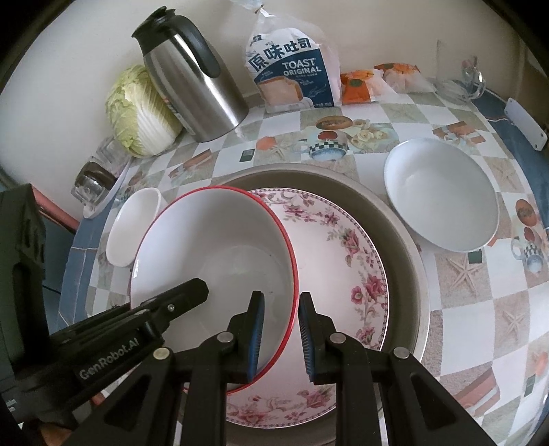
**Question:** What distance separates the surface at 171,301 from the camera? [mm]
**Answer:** 115 millimetres

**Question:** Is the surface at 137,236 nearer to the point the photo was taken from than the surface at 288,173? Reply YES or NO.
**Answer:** NO

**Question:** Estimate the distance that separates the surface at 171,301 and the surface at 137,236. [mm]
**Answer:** 221 millimetres

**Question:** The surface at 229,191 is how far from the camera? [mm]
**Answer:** 117 millimetres

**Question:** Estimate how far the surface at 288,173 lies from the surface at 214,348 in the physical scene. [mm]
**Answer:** 144 millimetres

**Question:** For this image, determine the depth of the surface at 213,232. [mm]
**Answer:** 149 millimetres

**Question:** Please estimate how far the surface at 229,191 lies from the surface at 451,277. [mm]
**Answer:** 199 millimetres

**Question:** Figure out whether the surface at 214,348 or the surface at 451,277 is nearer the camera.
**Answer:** the surface at 214,348

